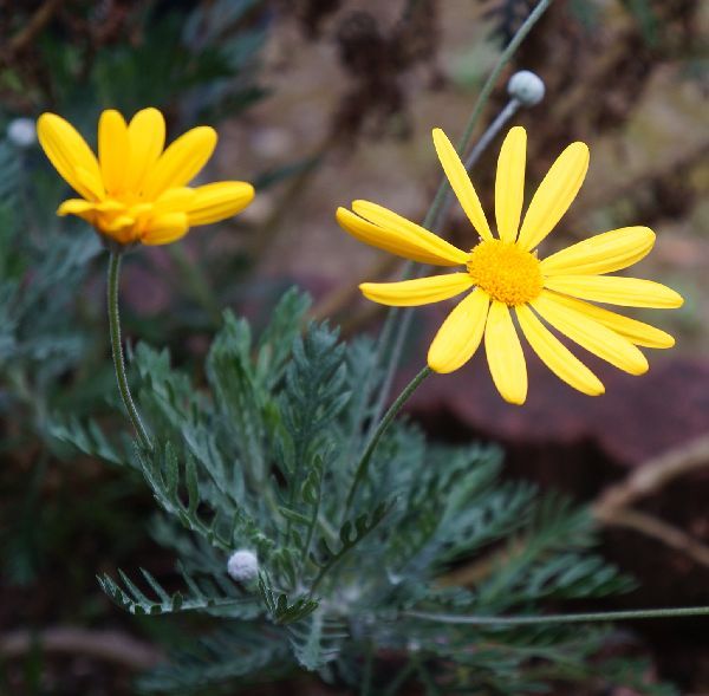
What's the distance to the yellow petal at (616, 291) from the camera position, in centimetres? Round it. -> Approximately 26 centimetres.
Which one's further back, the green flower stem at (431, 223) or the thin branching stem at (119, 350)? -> the green flower stem
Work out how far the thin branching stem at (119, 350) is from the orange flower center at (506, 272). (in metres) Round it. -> Straight line: 0.06 metres.
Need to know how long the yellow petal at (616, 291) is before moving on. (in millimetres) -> It's about 22 millimetres long.
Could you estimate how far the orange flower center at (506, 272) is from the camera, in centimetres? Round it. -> Depth: 25 centimetres.
